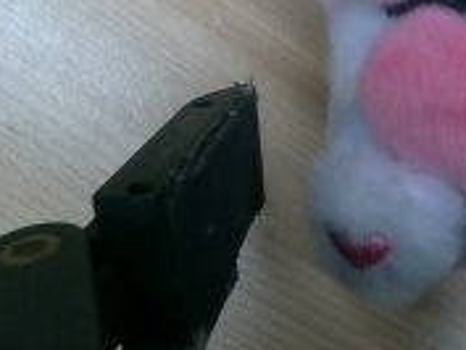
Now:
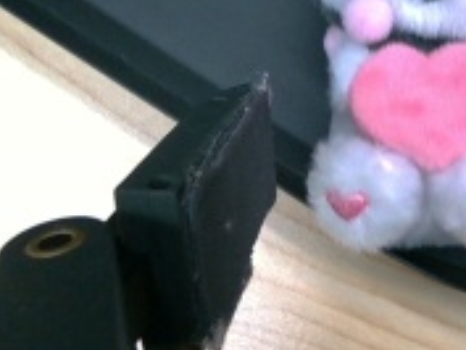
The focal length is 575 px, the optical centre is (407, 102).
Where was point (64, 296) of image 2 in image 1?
on the gripper
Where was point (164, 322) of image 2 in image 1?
on the gripper
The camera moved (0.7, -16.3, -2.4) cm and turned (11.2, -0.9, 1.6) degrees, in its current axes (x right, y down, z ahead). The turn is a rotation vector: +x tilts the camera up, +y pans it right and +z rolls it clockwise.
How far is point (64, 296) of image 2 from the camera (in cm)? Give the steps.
Same point in image 1: it moves with the camera, so can't triangulate
Depth by eye ≈ 5.7 cm
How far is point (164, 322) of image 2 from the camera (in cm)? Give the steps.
Same point in image 1: it moves with the camera, so can't triangulate
Depth by eye ≈ 7.0 cm
